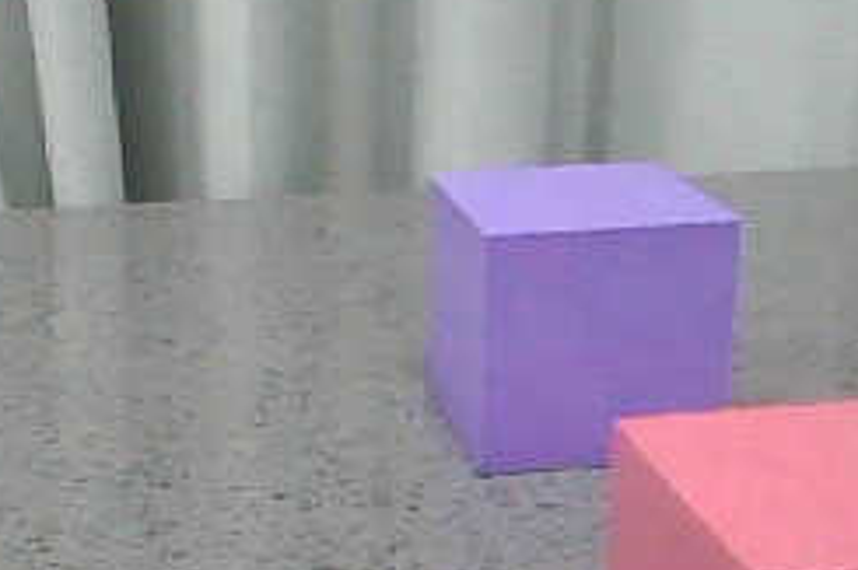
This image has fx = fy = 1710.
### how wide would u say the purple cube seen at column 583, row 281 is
I'd put it at 0.075 metres.

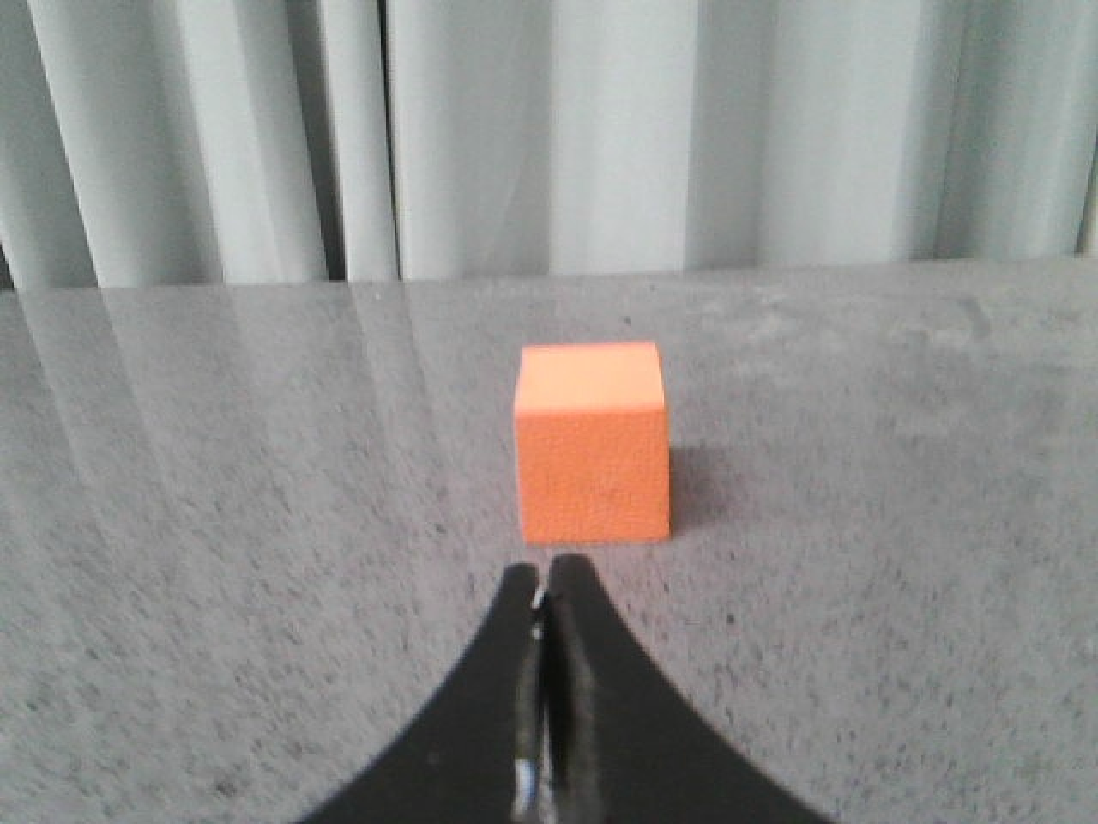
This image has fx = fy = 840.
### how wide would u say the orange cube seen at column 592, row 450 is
I'd put it at 0.058 metres.

